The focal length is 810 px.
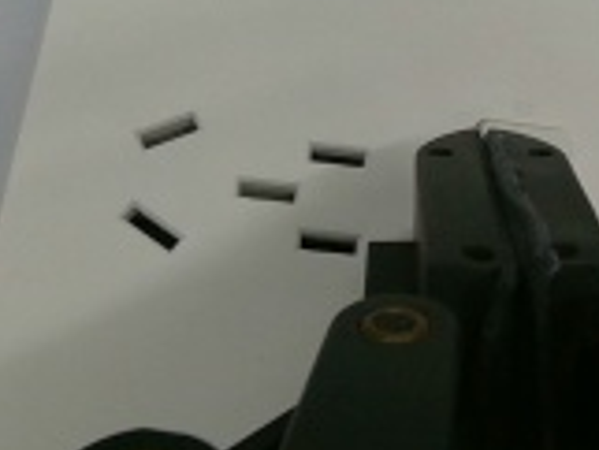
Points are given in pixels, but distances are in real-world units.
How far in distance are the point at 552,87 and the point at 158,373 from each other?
69 mm

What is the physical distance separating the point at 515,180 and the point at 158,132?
0.168ft

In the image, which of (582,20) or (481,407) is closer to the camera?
(481,407)

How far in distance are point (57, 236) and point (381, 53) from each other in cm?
5.1

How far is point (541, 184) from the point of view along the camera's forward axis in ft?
0.28

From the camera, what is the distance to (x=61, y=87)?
0.12m

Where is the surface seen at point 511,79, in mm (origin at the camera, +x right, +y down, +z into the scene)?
(32, -22, 118)

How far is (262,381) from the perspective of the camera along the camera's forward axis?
10.5 cm

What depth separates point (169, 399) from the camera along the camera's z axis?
0.10m

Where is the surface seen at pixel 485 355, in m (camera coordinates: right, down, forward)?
(0.018, 0.013, 0.078)

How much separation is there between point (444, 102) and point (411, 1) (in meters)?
0.02

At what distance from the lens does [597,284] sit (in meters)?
0.07

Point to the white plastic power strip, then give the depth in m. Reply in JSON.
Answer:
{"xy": [254, 27], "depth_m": 0.119}

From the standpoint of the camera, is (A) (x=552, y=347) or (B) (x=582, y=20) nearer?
(A) (x=552, y=347)

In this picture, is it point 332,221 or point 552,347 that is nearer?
point 552,347

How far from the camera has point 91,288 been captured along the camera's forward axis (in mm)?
108

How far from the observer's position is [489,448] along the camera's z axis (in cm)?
7.9

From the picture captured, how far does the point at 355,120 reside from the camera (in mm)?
115
